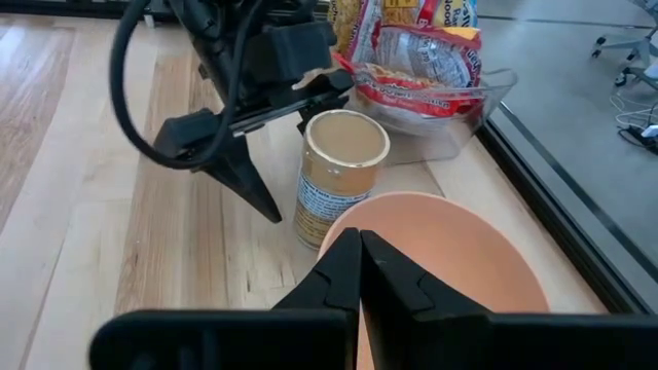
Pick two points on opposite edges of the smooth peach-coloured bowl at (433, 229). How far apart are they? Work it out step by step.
Real size ≈ 13.4 cm
Opposite edges: (341, 216), (533, 274)
Apparent size = √((533 − 341)² + (274 − 216)²) = 201 px
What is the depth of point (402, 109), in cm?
32.8
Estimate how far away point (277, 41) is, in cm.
20.8
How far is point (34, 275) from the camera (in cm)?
24.1
